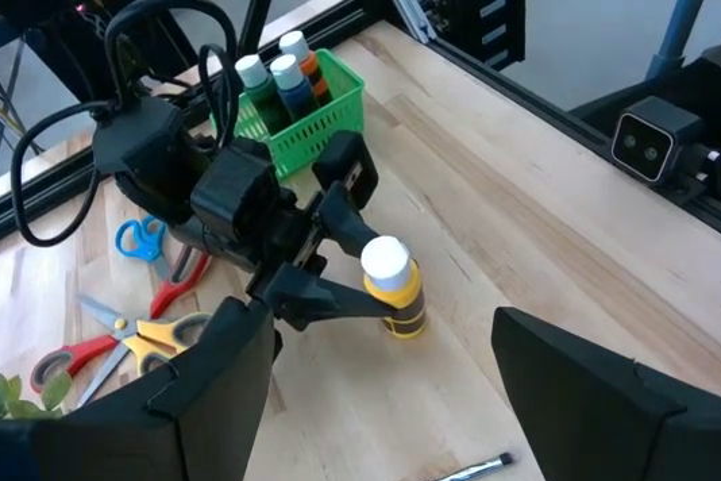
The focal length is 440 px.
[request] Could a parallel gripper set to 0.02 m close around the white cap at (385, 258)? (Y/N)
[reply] N.
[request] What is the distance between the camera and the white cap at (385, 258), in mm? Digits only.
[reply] 246
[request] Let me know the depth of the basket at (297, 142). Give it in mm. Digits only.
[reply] 443
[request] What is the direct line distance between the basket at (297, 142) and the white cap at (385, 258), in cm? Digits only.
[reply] 23.8
